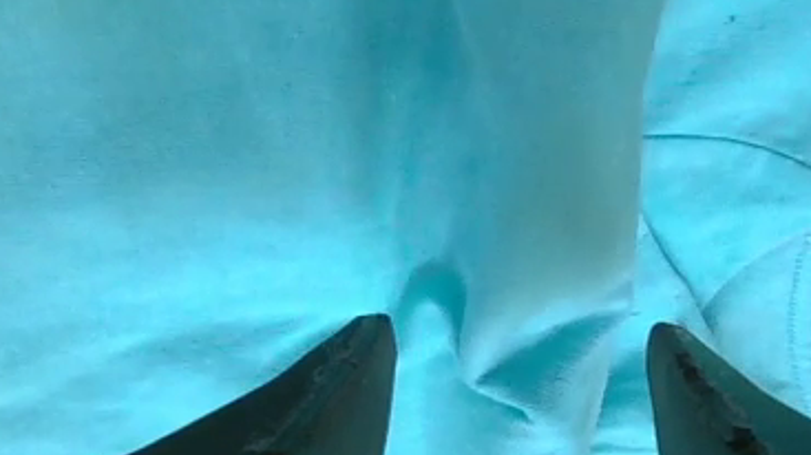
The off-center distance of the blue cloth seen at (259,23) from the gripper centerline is 43 millimetres to the left.
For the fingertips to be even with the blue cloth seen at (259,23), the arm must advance 35 millimetres.
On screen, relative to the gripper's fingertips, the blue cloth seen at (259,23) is higher.
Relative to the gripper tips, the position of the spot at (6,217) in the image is higher.
